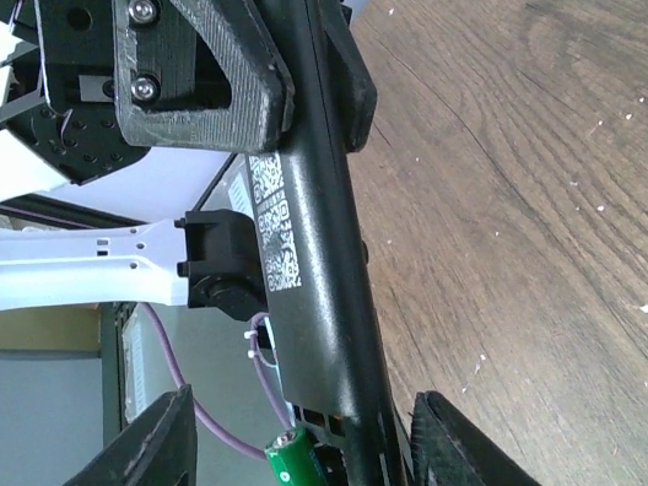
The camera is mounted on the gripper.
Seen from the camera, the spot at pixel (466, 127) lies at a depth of 407 millimeters.
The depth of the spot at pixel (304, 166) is 94 millimeters.
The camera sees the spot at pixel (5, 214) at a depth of 610 millimeters.
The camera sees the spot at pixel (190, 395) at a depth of 89 millimeters.
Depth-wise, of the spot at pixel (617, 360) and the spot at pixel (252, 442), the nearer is the spot at pixel (617, 360).
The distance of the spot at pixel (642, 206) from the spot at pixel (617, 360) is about 94 millimeters.
